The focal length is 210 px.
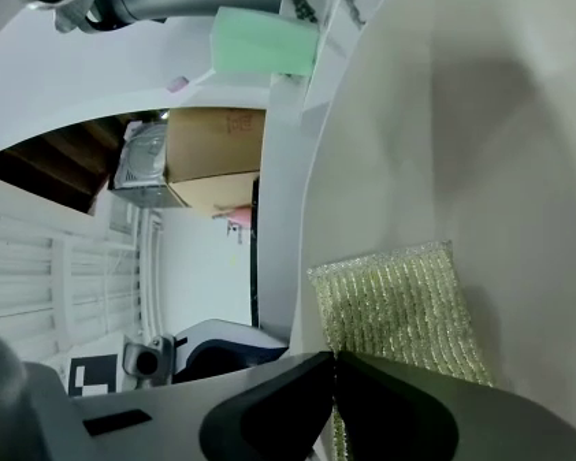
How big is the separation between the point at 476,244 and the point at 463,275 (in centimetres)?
2.3

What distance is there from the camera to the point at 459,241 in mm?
101

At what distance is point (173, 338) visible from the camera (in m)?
0.170

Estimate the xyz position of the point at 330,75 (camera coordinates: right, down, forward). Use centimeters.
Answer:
(3.1, -14.2, 16.5)

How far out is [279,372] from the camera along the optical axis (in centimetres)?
7.9

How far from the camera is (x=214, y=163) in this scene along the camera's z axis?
65.4 cm

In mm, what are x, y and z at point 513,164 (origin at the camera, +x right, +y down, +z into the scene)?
(129, -44, 75)

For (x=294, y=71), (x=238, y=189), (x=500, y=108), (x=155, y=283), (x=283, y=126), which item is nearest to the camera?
(x=500, y=108)

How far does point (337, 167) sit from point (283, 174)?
12.4 cm

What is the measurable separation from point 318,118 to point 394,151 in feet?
0.440

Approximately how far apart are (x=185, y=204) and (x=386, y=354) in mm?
889

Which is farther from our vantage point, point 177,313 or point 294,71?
point 177,313

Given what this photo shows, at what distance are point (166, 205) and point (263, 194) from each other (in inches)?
73.40

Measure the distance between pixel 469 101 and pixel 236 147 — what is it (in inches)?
26.28

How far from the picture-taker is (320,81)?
0.569 ft

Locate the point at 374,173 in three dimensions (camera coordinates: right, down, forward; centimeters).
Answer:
(5.6, -4.0, 12.9)

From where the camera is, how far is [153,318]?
2638 millimetres

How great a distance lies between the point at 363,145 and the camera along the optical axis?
12.6cm

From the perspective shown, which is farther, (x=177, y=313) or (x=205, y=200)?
(x=177, y=313)

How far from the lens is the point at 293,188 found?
0.246 m

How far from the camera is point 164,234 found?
9.928ft

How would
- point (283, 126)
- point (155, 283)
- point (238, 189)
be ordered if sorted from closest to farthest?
point (283, 126) < point (238, 189) < point (155, 283)

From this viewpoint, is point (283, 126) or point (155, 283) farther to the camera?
point (155, 283)
